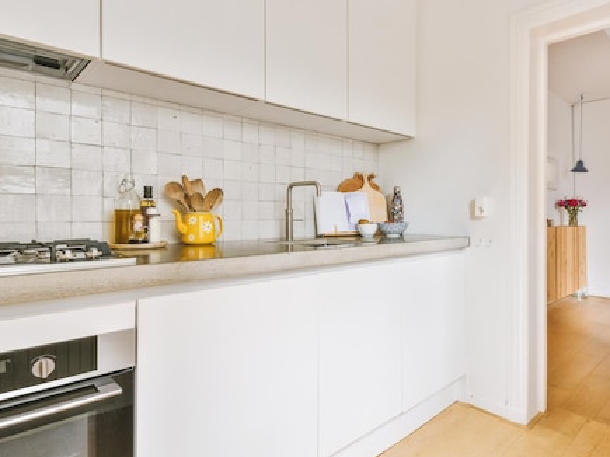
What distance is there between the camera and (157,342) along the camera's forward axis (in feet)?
3.48

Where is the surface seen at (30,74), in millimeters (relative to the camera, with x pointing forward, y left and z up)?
(1415, 896, 509)

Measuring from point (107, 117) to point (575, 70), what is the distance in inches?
172

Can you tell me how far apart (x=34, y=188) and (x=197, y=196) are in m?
0.53

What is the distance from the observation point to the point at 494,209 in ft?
6.24

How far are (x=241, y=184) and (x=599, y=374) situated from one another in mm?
2504

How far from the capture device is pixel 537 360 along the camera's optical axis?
6.20ft

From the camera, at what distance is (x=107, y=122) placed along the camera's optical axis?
5.14 ft

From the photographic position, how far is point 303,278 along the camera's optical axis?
1351 mm

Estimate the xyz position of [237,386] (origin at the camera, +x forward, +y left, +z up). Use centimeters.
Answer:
(120, 19, -47)

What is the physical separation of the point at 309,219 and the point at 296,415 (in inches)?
42.8

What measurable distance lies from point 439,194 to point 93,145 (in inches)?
65.2

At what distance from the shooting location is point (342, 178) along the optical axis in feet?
7.70

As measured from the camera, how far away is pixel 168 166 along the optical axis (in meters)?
1.71

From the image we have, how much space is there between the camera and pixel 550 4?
1.68 meters

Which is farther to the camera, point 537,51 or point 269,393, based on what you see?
point 537,51

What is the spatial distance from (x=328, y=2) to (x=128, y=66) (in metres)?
0.98

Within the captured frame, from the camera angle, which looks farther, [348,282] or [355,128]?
[355,128]

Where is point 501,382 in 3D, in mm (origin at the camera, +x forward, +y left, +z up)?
(1906, -1001, -780)

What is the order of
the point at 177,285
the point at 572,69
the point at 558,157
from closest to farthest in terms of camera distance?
the point at 177,285 → the point at 572,69 → the point at 558,157

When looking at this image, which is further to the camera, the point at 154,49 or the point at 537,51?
the point at 537,51

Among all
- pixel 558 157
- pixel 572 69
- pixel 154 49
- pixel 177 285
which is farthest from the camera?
pixel 558 157

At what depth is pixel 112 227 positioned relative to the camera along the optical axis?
157cm
